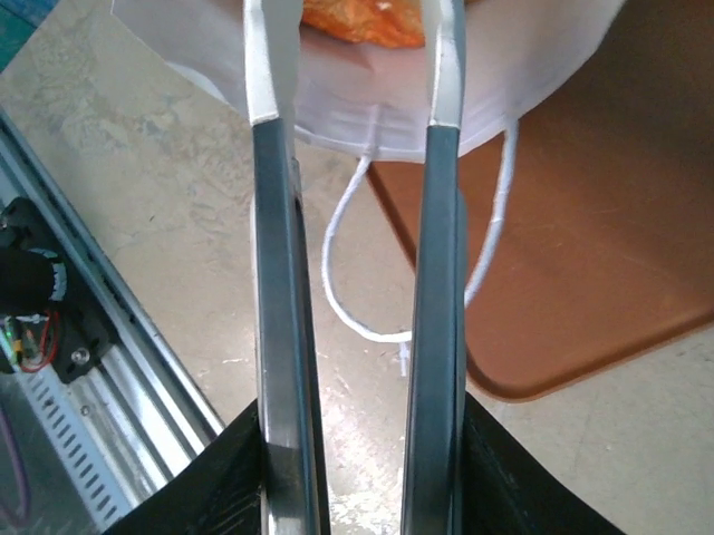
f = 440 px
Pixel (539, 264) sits 30.1 cm from the camera.
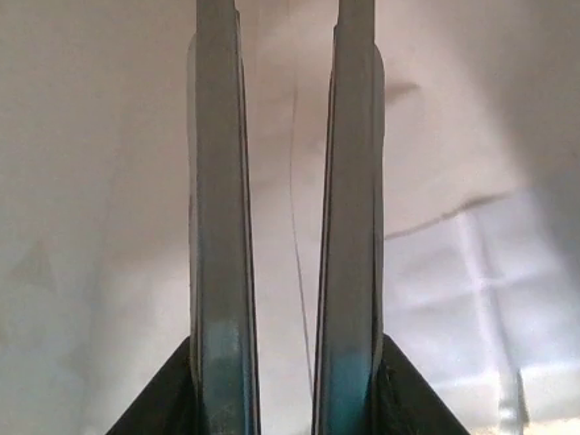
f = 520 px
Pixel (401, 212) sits 24.6 cm from the camera.
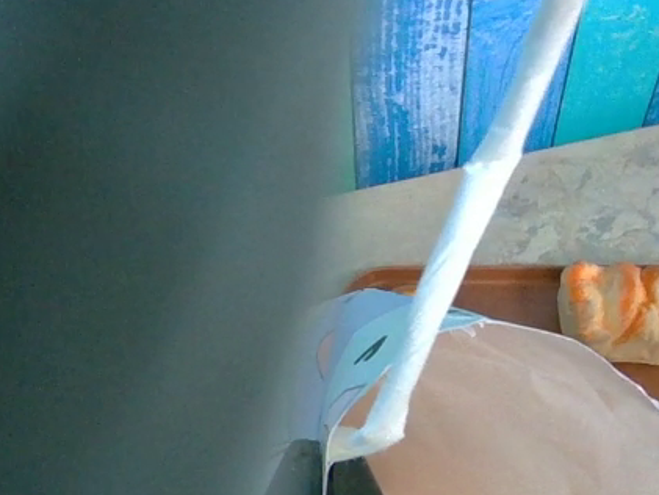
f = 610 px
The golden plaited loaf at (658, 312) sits 36.8 cm from the camera.
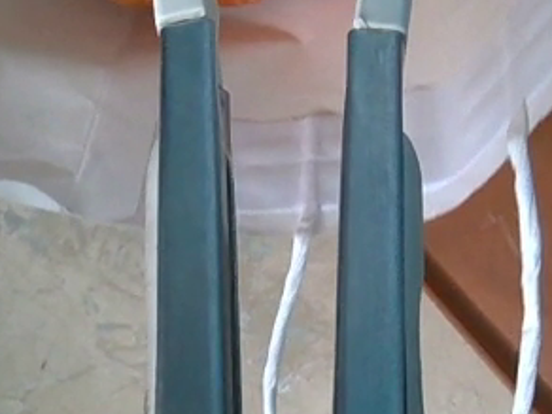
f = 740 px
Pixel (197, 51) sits 9.4 cm from the camera.
